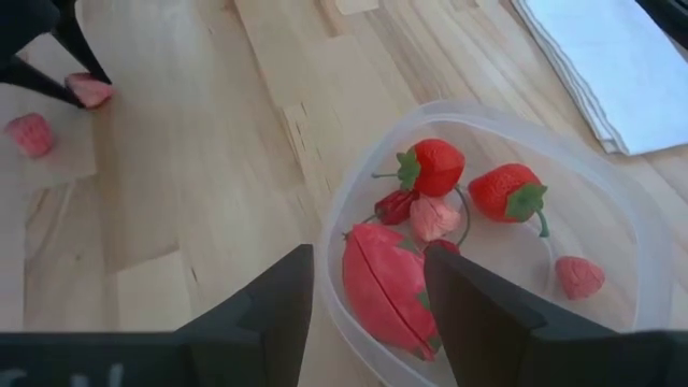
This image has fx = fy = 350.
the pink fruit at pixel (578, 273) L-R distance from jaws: right by 12.8 centimetres
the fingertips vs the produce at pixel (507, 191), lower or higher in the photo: lower
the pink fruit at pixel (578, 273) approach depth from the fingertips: 7.7 centimetres
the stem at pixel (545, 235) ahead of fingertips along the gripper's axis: 11.4 centimetres
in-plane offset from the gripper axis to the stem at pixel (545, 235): right by 12.8 centimetres and down by 5.3 centimetres
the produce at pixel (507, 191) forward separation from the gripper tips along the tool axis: 9.8 centimetres
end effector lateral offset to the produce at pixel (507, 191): right by 8.9 centimetres
